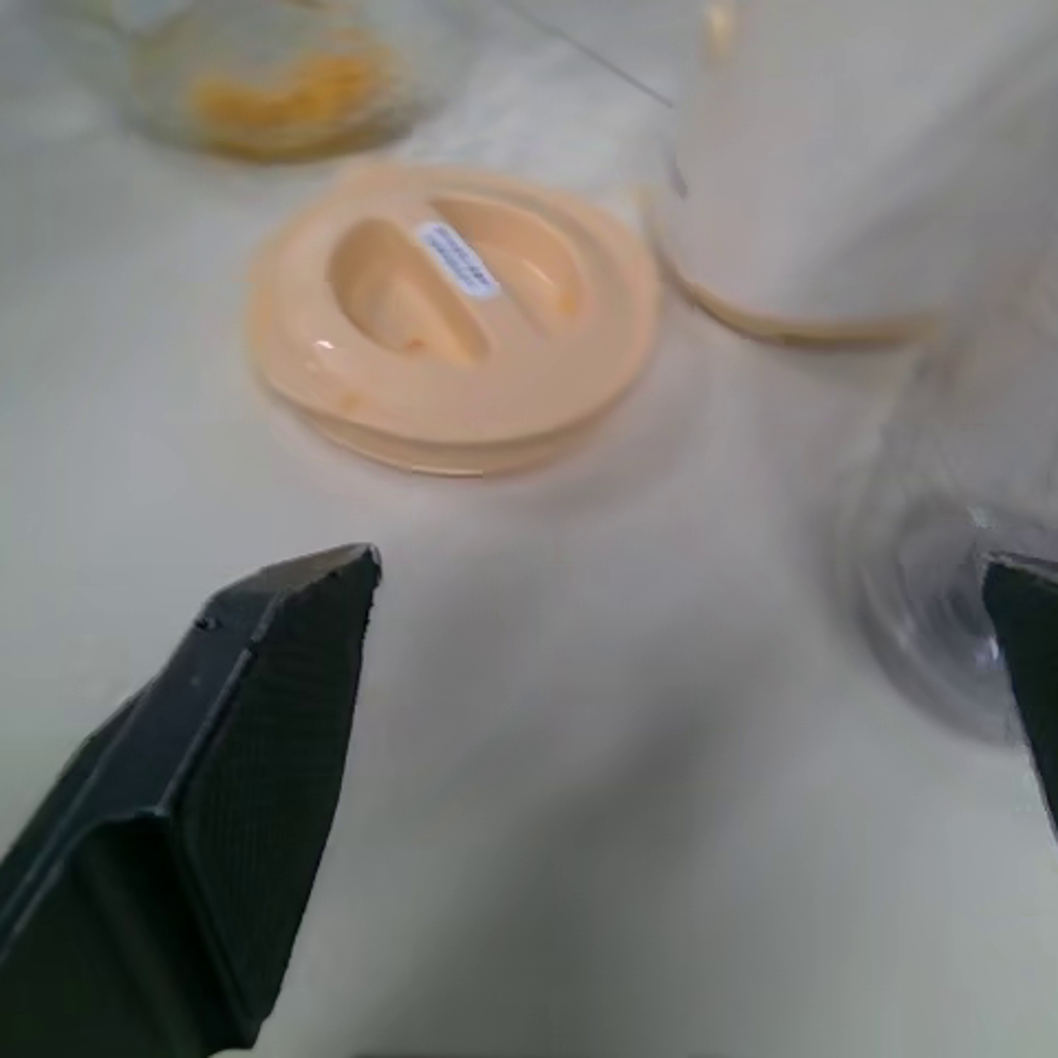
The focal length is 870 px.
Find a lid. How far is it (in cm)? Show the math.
Position in the image: (457, 318)
Edges: (252, 292), (649, 349)
Size in pixels = sqrt((649 - 252)^2 + (349 - 292)^2) = 401 px
Physical size: about 12.6 cm
Distance = focal length * physical size / size in pixels = 870 * 12.6 / 401 = 27.3 cm
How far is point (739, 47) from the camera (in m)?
0.267
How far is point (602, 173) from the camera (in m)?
0.369
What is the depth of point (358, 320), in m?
0.272
